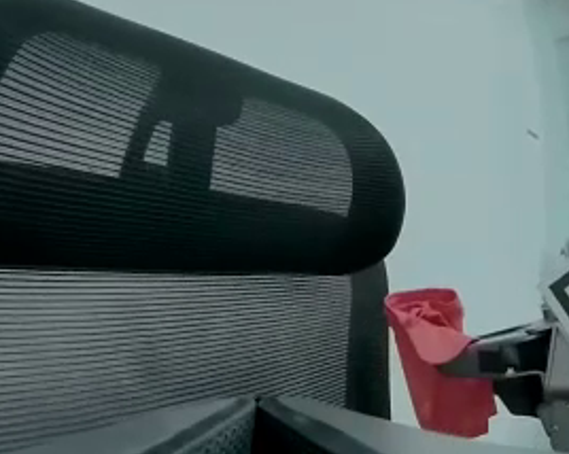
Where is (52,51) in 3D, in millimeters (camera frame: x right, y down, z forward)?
(-122, -96, 135)

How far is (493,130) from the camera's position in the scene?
34.63 inches

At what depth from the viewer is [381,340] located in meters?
0.36

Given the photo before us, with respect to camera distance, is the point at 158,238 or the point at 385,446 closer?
the point at 385,446

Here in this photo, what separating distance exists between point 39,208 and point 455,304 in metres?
0.35

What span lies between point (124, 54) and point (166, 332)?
19.1 centimetres

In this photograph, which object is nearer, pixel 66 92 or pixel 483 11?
pixel 66 92

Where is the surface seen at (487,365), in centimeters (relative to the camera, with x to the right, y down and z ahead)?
(17.6, 11.7, 24.0)

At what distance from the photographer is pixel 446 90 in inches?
30.72

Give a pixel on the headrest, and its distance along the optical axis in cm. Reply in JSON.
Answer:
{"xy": [128, 155], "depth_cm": 17.4}

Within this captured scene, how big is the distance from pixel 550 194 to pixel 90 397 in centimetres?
148.0

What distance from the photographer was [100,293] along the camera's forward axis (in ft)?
0.60

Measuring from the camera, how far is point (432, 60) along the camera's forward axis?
75.9 centimetres

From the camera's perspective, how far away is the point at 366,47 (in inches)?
25.92

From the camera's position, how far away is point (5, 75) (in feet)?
0.37

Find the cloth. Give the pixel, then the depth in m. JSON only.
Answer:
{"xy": [432, 355], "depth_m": 0.270}

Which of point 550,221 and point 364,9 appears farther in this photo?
point 550,221

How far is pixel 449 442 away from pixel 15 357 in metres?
0.21

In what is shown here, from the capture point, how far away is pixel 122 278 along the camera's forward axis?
7.64 inches
